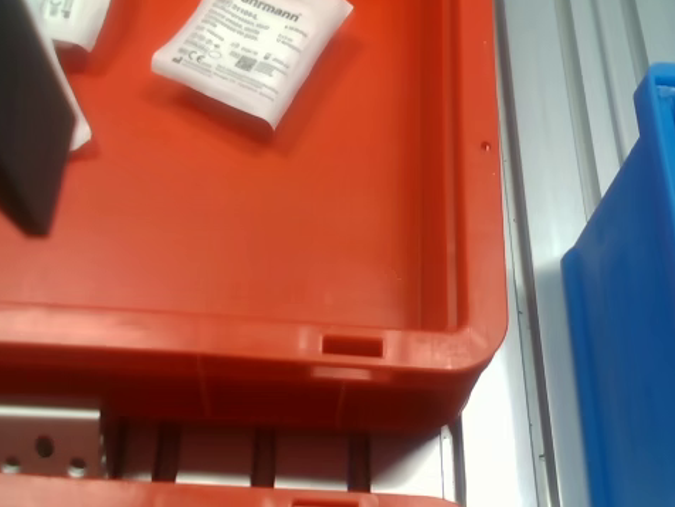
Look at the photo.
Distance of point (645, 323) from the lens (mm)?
315 mm
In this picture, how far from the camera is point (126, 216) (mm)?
410 mm
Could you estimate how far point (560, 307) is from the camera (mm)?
406 mm
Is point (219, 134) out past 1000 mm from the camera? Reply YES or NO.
NO
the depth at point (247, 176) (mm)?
426 mm
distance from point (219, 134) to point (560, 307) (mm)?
188 mm
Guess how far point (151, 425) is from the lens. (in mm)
367 mm
